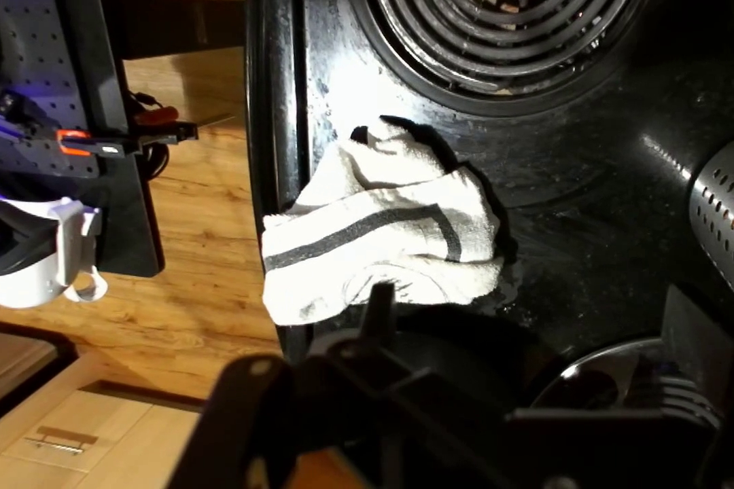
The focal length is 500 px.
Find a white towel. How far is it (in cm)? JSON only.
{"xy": [391, 221], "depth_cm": 37.2}
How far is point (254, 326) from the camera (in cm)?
171.7
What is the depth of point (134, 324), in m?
1.81
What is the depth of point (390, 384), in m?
0.10
